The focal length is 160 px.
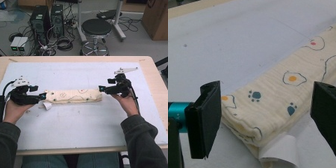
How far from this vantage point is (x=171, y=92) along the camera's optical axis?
0.672ft

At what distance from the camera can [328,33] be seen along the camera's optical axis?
296mm

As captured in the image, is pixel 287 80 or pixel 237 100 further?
pixel 287 80

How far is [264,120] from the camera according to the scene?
156 millimetres

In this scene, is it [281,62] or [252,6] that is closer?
[281,62]

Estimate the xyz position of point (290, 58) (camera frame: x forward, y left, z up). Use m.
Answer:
(0.237, -0.055, 0.037)

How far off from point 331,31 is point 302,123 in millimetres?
200

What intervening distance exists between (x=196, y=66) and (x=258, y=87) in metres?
0.104

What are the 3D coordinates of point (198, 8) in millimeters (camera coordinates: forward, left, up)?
(351, 115, 164)

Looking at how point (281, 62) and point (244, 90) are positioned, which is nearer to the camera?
point (244, 90)

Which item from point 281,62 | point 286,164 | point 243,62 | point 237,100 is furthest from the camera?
point 243,62

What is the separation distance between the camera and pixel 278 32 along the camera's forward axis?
1.038 ft

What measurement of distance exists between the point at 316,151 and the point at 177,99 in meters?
0.171

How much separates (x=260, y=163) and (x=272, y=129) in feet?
0.122

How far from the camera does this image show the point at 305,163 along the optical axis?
0.164 m

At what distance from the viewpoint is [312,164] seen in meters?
0.164

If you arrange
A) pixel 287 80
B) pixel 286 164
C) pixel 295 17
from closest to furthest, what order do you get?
pixel 286 164 → pixel 287 80 → pixel 295 17

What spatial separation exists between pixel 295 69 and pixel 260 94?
0.216ft

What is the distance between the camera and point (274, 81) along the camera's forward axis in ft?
0.668

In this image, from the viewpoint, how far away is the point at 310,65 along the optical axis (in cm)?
22.5

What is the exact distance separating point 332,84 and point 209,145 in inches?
8.40

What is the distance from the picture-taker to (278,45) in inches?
11.40

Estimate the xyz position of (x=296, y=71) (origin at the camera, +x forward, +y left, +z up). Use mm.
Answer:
(216, -60, 17)
